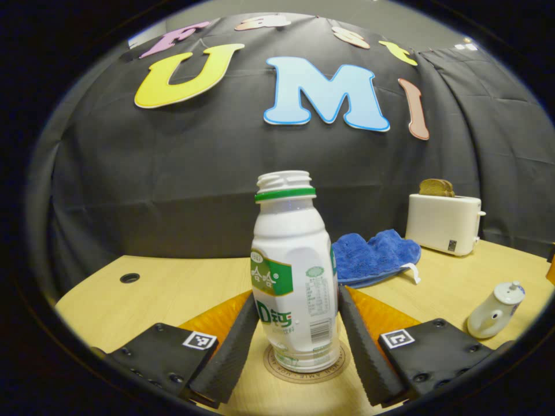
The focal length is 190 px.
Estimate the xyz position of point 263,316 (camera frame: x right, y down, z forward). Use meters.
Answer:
(-0.011, 0.083, 0.106)

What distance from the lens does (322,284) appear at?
93 millimetres

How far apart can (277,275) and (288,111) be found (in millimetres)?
483

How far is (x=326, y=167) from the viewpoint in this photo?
1.505 feet

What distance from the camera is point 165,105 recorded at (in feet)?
1.305

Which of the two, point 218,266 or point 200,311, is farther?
point 218,266

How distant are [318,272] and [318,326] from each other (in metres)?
0.047

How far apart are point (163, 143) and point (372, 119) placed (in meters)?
0.612

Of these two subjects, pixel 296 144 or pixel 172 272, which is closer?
pixel 172 272

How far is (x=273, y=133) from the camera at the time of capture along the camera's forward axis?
44.1 centimetres

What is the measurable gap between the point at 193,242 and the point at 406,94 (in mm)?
952

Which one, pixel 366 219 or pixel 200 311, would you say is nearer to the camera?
pixel 200 311

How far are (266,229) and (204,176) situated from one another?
39.6 centimetres

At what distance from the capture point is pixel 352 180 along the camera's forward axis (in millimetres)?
469

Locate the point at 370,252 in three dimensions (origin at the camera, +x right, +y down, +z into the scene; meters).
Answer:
(0.185, 0.102, 0.325)

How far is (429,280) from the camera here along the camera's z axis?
0.237 m

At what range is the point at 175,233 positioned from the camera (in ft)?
1.460

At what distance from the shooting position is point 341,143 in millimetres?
455

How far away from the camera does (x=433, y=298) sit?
0.182 meters

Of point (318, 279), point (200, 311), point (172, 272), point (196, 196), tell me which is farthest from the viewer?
point (196, 196)

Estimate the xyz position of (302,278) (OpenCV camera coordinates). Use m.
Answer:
(0.012, 0.043, 0.091)

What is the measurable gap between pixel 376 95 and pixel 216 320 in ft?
2.394

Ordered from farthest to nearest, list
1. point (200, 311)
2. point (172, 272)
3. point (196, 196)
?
point (196, 196) → point (172, 272) → point (200, 311)
